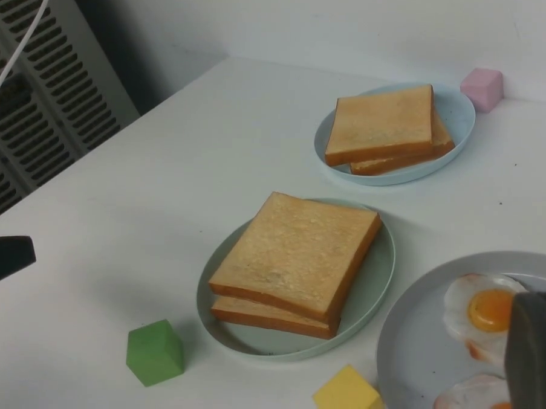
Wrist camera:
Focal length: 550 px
<question>At what distance from the camera does the yellow block near <347, 392> appear?</question>
<answer>372 millimeters</answer>
<question>How wide is the green block near <153, 353> where the fingers would close on it?</question>
<answer>47 millimeters</answer>
<question>How far does the grey plate near <425, 362> lie from the point of view of this shot?</question>
<answer>409 millimeters</answer>
<question>Could you estimate how far the top slice near <382, 128> is from the camera?</question>
<answer>597 millimeters</answer>
<question>From the camera, how far is the green block near <153, 353>?</question>
<answer>444 millimeters</answer>
